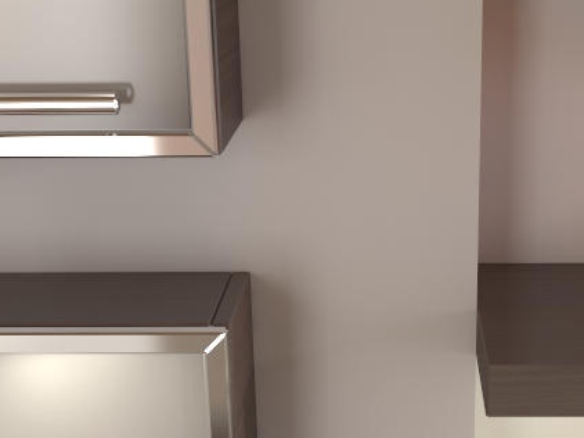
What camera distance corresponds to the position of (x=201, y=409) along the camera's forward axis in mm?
1091

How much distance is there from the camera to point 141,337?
3.51ft

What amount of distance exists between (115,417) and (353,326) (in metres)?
0.26

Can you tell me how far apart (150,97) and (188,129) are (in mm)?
40

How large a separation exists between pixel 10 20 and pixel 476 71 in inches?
16.6

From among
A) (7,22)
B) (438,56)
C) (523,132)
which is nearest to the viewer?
(7,22)

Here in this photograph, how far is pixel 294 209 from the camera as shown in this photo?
1.20 meters

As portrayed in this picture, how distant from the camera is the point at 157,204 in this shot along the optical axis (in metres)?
1.21

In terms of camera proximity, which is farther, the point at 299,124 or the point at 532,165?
the point at 532,165

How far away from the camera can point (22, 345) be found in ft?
3.55

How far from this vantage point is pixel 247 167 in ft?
3.91

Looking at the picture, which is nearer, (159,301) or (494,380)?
(494,380)

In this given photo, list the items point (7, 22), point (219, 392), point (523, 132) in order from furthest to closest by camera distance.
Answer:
point (523, 132) → point (219, 392) → point (7, 22)

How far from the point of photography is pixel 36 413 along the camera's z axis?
1.11m

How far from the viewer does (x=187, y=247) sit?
1.22m

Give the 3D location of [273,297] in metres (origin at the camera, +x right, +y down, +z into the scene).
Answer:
(-0.02, 0.08, 1.23)

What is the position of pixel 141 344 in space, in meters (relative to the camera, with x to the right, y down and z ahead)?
(-0.13, 0.11, 1.07)

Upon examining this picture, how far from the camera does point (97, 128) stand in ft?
3.38

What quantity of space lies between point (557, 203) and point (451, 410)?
0.86ft

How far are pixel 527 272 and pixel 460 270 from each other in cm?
15

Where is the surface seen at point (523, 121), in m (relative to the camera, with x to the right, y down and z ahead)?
(0.25, -0.10, 1.31)

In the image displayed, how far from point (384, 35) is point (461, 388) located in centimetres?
36

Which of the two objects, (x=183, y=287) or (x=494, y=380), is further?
(x=183, y=287)
